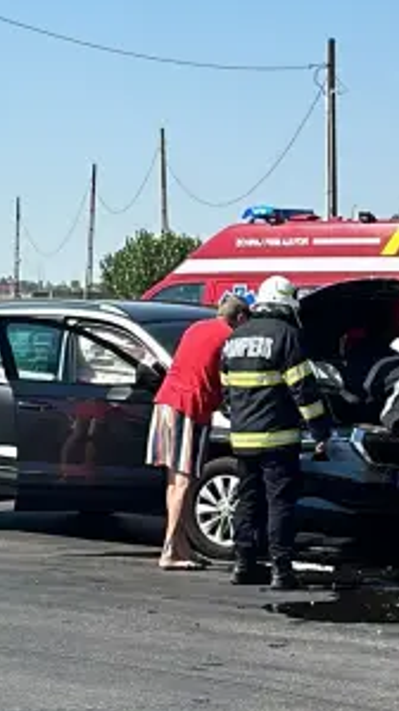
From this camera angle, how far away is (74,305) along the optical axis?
13.9 metres

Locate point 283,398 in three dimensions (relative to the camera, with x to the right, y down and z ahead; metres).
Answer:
(0.49, 0.25, 11.87)

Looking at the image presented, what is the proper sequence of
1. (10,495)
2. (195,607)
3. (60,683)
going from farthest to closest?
(10,495), (195,607), (60,683)

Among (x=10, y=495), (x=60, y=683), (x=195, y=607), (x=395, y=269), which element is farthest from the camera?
(x=395, y=269)

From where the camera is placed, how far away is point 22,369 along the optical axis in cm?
1388

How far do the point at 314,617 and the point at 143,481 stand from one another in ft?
8.33

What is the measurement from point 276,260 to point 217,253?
0.85 metres

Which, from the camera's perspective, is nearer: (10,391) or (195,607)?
(195,607)

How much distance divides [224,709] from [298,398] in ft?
12.0

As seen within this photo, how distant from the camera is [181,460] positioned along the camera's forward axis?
40.7ft

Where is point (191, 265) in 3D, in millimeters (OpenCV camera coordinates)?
(-83, -920, 20813)

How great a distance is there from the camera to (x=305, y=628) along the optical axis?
1045 cm

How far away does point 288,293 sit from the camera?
39.8 ft

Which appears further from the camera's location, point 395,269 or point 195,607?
point 395,269

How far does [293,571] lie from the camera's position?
11893 millimetres

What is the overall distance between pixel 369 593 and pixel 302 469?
117cm

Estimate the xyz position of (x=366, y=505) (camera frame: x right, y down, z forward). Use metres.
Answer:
(1.03, 0.92, 12.45)

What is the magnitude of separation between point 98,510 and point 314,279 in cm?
686

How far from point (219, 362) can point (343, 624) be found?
232cm

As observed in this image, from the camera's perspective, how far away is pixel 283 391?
468 inches

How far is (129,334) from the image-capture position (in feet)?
44.7

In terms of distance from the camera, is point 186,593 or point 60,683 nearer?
point 60,683

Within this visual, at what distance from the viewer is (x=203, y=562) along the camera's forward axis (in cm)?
1271
